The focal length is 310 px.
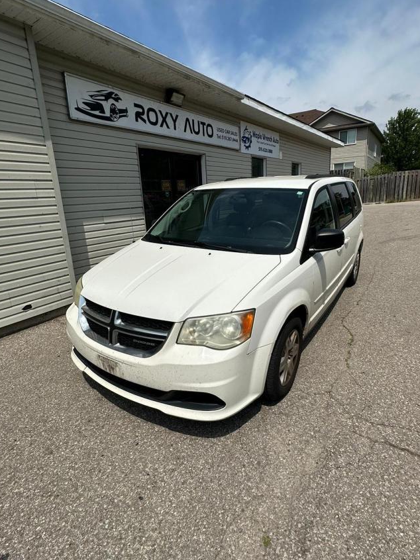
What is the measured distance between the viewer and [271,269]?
90.5 inches

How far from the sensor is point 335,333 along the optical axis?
11.9ft

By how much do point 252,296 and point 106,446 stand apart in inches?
59.1

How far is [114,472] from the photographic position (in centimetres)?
206

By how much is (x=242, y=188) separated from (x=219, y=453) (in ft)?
8.50

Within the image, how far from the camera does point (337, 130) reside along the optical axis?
27412 mm

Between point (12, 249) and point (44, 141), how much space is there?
5.02ft

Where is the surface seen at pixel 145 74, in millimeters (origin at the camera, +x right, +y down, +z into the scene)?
(-1145, -3672, 5437)

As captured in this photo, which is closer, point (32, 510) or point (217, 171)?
point (32, 510)

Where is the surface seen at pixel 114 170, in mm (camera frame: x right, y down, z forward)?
(-1718, -1995, 5588)

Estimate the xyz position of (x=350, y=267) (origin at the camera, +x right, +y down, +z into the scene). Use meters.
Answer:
(2.12, -0.20, 4.55)

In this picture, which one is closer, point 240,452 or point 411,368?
point 240,452

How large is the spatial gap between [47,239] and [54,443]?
9.87 ft

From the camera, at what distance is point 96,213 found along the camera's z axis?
17.8ft

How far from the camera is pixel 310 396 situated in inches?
103

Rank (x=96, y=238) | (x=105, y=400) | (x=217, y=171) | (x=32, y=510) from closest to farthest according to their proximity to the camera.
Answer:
1. (x=32, y=510)
2. (x=105, y=400)
3. (x=96, y=238)
4. (x=217, y=171)

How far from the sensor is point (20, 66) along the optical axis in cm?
393

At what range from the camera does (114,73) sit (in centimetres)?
531

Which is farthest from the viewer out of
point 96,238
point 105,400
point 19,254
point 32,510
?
point 96,238

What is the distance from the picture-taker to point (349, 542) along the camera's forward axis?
1.57 metres

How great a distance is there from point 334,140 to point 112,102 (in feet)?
35.7

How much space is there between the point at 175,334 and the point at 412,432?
6.06 ft

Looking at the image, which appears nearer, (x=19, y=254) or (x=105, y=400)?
(x=105, y=400)
